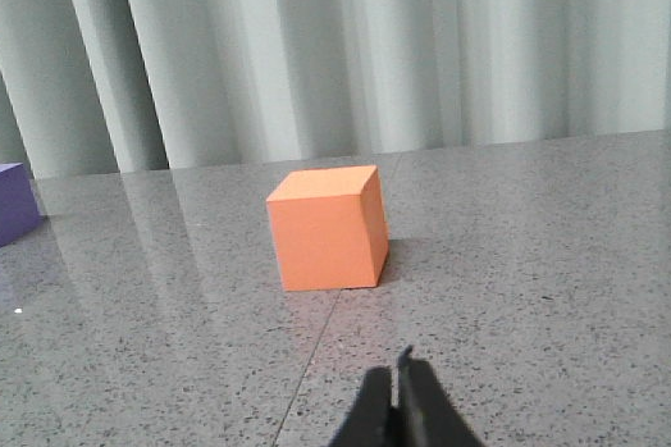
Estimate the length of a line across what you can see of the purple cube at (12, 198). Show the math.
Actual span ≈ 6.8 cm
Edges: (12, 163), (12, 241)
Apparent span = 241 - 163 = 78 px
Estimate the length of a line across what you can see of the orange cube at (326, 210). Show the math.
Actual span ≈ 8.4 cm
Edges: (323, 168), (334, 289)
Apparent span = sqrt((334 - 323)^2 + (289 - 168)^2) = 121 px
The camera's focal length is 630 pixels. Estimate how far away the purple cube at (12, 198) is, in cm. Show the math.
Distance from the camera = focal length * actual span / apparent span = 630 * 6.8 / 78 = 54.9 cm
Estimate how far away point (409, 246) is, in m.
0.449
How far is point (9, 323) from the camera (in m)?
0.405
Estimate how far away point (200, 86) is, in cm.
72.2
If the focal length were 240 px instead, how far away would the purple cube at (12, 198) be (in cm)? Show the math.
Distance from the camera = focal length * actual span / apparent span = 240 * 6.8 / 78 = 20.9 cm
